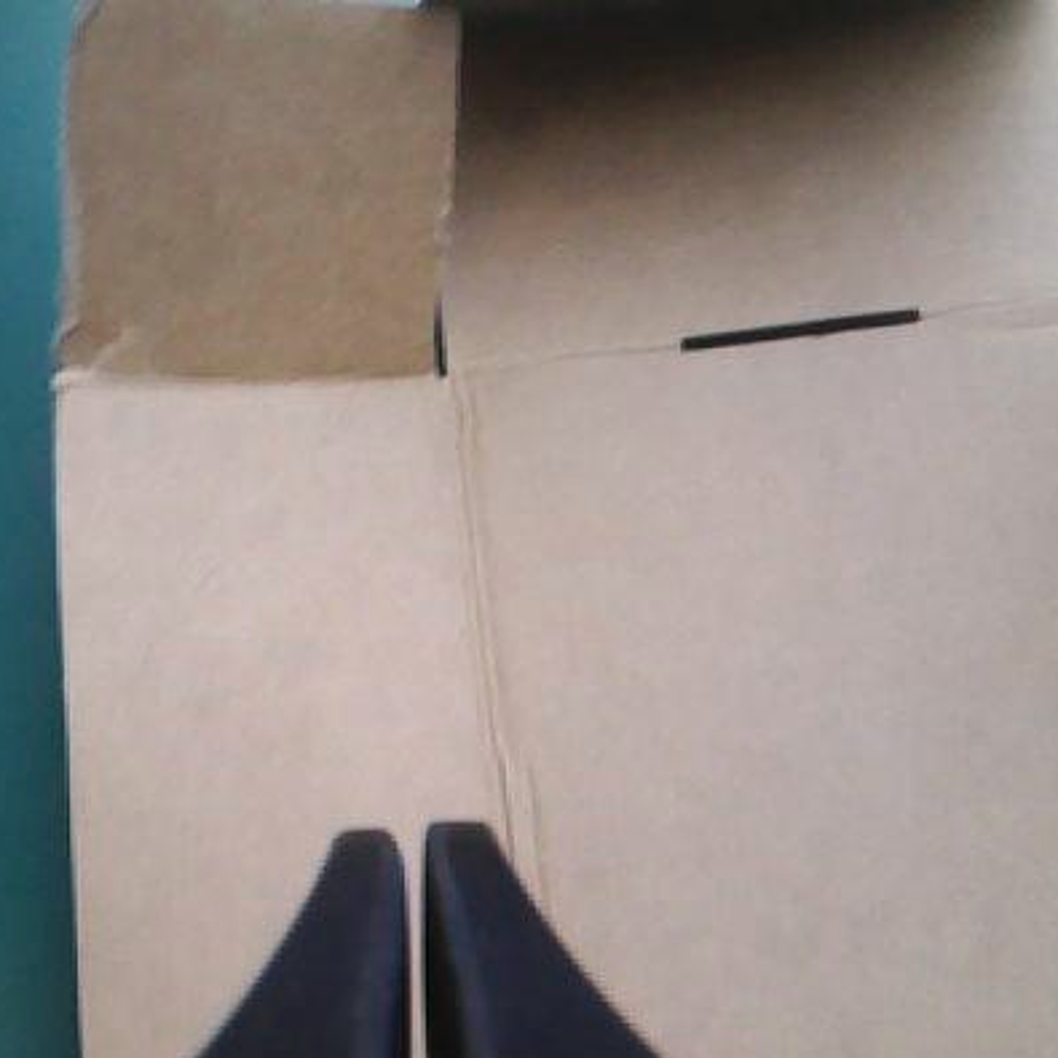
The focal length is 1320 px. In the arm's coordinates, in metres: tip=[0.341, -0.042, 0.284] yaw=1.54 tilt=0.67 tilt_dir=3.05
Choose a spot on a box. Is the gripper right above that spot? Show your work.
Box: pixel (842, 753)
Spot straight below the gripper: (374, 967)
Offset right in the image ≈ 0.120 m
Offset up in the image ≈ 0.050 m
Image right, in the arm's axes = (cos(yaw), sin(yaw)) = (cos(1.54), sin(1.54)) = (0.031, 1.000)
Image up, in the arm's axes = (-sin(yaw), cos(yaw)) = (-1.000, 0.031)
Move = offset right × image right + offset up × image up = 0.120 × (0.031, 1.000) + 0.050 × (-1.000, 0.031) = (-0.046, 0.122) m
Goal = tip + move = (0.341, -0.042) + (-0.046, 0.122) = (0.295, 0.080) m
Length of the move = √((-0.046)² + 0.122²) = 0.130 m
Lined up (within 0.02 m)? 0.130 ≥ 0.02, so no
